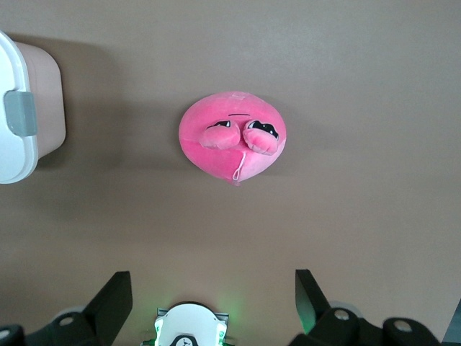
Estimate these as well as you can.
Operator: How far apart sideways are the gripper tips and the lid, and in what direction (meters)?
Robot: left by 0.302
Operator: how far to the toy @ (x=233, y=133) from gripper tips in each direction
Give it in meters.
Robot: right by 0.014; up by 0.089; forward by 0.226
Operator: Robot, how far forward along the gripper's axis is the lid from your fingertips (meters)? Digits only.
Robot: 0.261
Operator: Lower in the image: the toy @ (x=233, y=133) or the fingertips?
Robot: the fingertips
